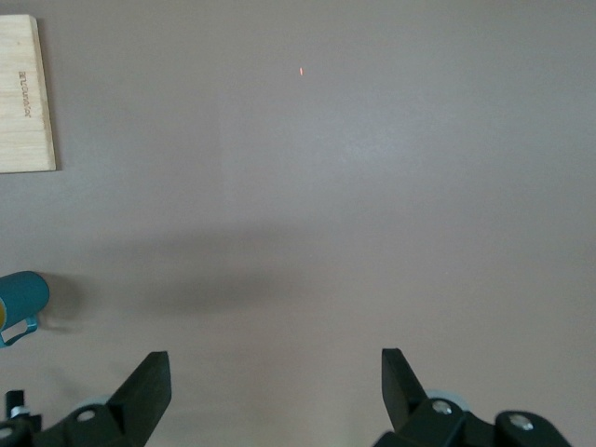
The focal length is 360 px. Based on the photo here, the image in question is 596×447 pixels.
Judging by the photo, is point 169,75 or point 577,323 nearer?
point 169,75

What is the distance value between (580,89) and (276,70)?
0.486 m

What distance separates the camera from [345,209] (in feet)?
1.963

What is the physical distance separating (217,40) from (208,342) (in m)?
0.502

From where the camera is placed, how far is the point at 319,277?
613 mm

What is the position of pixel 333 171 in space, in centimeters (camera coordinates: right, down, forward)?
(5.5, -8.7, 59.0)

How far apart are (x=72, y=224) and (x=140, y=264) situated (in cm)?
13.3

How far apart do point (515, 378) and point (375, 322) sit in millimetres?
272

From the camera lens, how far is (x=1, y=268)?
61.8 centimetres

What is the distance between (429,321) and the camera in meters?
0.621

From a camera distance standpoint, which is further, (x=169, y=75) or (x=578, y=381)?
(x=578, y=381)

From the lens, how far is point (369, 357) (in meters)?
0.631

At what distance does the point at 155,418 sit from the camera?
136mm

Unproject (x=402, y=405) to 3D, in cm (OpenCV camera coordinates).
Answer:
(3.4, 6.0, 11.8)

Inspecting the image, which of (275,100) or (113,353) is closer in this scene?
(275,100)

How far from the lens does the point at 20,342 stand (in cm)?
63.5

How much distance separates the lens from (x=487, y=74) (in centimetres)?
56.8

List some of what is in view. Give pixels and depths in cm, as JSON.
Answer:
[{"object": "cup", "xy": [21, 301], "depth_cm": 56.0}]
